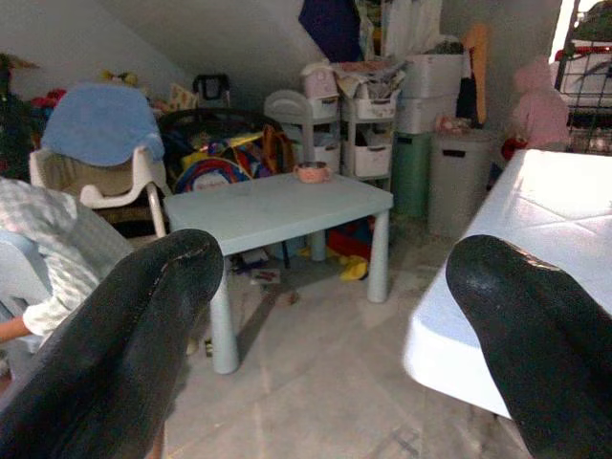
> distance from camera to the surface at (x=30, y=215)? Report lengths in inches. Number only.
31.5
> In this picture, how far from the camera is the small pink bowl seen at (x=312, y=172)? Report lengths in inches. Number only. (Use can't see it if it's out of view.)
57.4
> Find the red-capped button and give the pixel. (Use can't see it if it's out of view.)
can't see it
